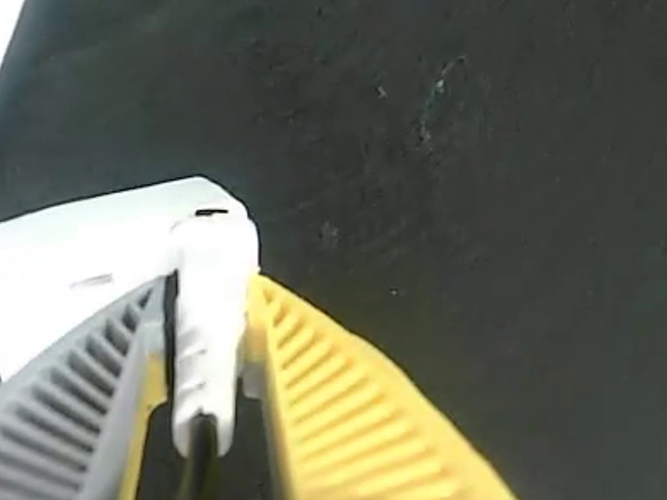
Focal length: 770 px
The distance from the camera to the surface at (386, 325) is 199mm.
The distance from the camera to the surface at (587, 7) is 194mm.
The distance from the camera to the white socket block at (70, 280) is 135mm.
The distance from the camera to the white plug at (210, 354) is 115mm.
